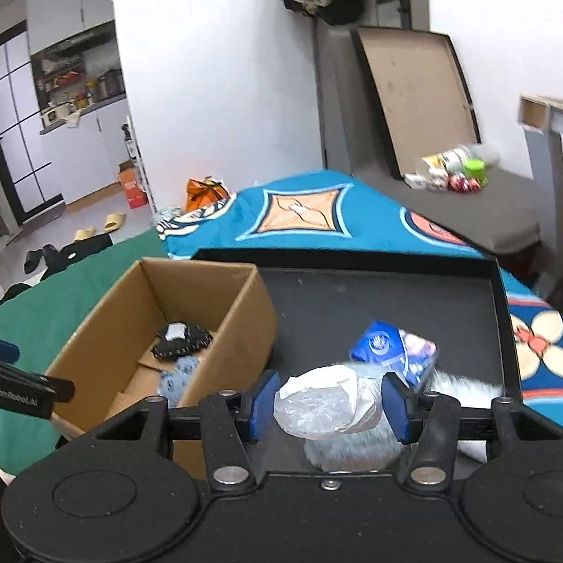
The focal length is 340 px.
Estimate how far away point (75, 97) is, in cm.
163.8
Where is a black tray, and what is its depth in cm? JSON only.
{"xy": [327, 295], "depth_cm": 37.3}
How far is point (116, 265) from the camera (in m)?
0.491
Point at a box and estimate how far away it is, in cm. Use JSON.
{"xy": [109, 361], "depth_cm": 26.2}
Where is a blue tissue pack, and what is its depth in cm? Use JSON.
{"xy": [384, 345], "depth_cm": 28.8}
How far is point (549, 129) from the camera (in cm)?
27.8
